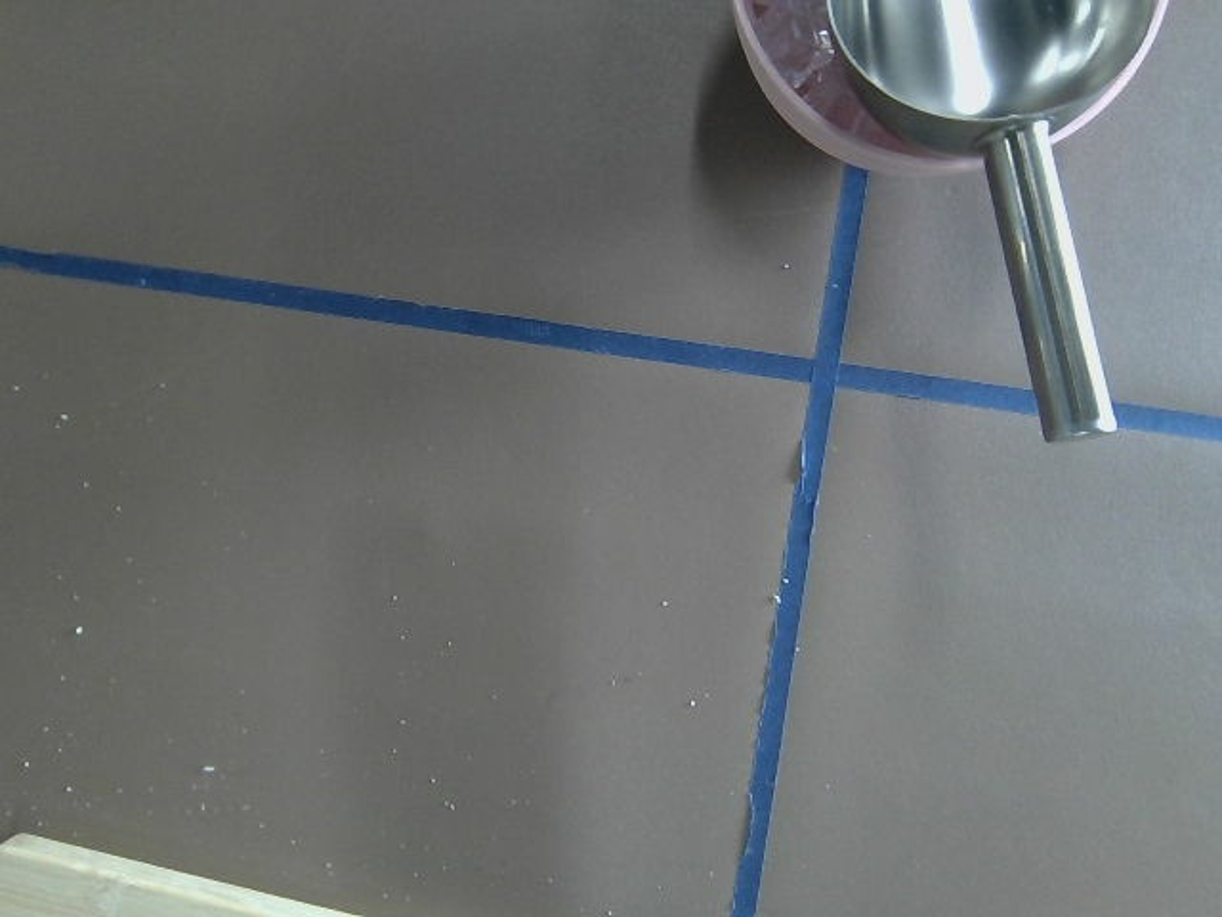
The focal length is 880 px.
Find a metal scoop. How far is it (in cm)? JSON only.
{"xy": [961, 75], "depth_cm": 27.9}
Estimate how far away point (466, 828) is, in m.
0.371
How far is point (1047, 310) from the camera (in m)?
0.257
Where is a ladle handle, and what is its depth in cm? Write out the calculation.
Position in the image: (1033, 220)
Edge pixels: (1010, 128), (1081, 437)
Apparent size = √((1081 - 1010)² + (437 - 128)²) = 317 px
True size ≈ 9.5 cm
Distance from the camera = focal length · true size / apparent size = 880 · 9.5 / 317 = 26.4 cm
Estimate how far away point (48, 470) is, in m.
0.374
